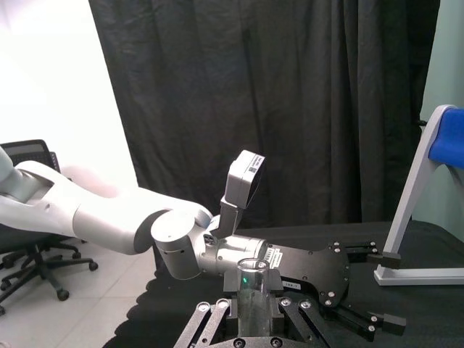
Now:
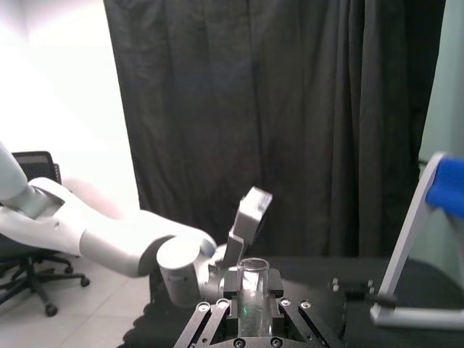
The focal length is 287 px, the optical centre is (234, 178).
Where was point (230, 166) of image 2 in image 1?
[227, 140]
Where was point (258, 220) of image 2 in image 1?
[249, 181]
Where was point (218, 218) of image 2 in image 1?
[218, 194]
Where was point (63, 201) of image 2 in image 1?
[52, 183]
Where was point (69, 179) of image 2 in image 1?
[68, 167]
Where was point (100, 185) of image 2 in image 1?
[99, 171]
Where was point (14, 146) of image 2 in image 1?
[7, 136]
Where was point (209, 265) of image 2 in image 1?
[205, 236]
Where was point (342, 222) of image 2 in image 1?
[343, 189]
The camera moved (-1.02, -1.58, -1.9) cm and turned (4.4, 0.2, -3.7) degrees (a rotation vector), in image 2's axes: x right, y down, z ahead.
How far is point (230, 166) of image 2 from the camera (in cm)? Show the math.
Match in image 1: (227, 140)
Lens distortion: small
Corrected for the turn = (227, 140) rotated by (-4.4, -0.2, 3.7) degrees = (228, 162)
Disparity in y = 162 - 166 = -4 px, too small to triangulate
Depth by eye ≈ 125.5 cm
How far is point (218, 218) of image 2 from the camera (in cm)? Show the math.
Match in image 1: (218, 194)
Lens distortion: small
Corrected for the turn = (218, 194) rotated by (-4.4, -0.2, 3.7) degrees = (215, 215)
Disparity in x = 215 - 218 = -3 px, too small to triangulate
Depth by eye ≈ 132.5 cm
